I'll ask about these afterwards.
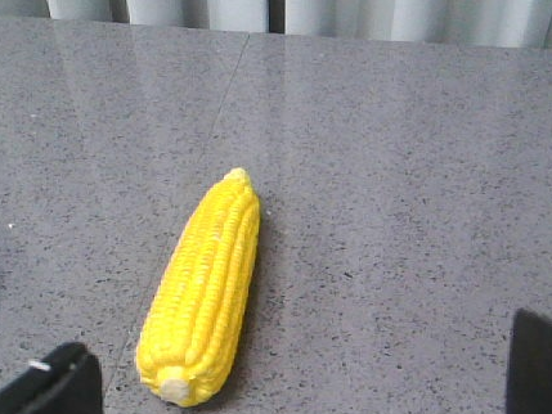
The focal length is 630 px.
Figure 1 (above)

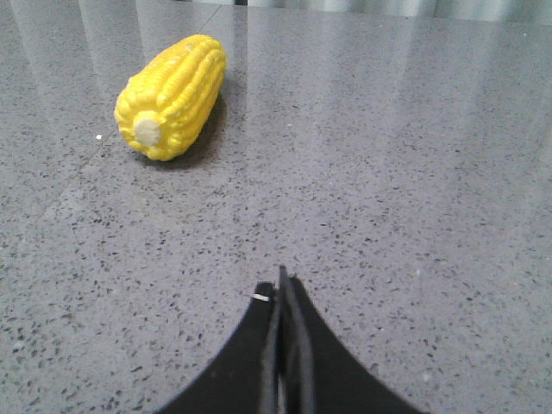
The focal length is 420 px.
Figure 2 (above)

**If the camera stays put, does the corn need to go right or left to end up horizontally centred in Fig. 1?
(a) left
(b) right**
b

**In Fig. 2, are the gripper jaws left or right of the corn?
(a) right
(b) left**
a

